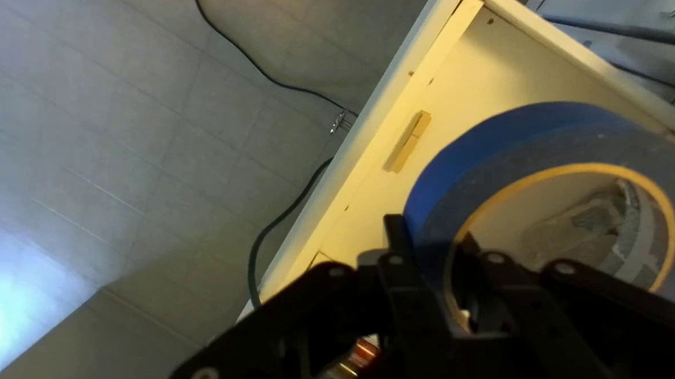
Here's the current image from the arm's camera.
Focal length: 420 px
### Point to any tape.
(506,135)

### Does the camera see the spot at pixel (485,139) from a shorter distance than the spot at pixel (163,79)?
yep

